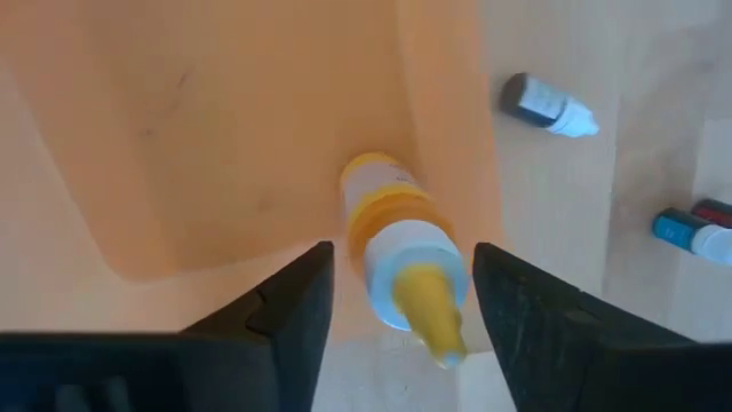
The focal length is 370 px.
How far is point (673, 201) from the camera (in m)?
0.21
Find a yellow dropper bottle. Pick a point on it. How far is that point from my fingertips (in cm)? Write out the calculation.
Where the fingertips would meet: pixel (402, 269), depth ≈ 10.9 cm
Yellow dropper bottle: pixel (399, 247), depth ≈ 9.4 cm
Forward = object depth - fingertip depth = 9.4 - 10.9 = -1.5 cm
Right of the fingertips ≈ -0.2 cm
Down from the fingertips ≈ -0.8 cm
Straight-line distance = sqrt(forward^2 + right^2 + down^2) = sqrt((-1.5)^2 + (-0.2)^2 + (-0.8)^2) = 1.7 cm
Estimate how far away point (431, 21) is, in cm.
16.3
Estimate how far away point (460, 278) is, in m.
0.09
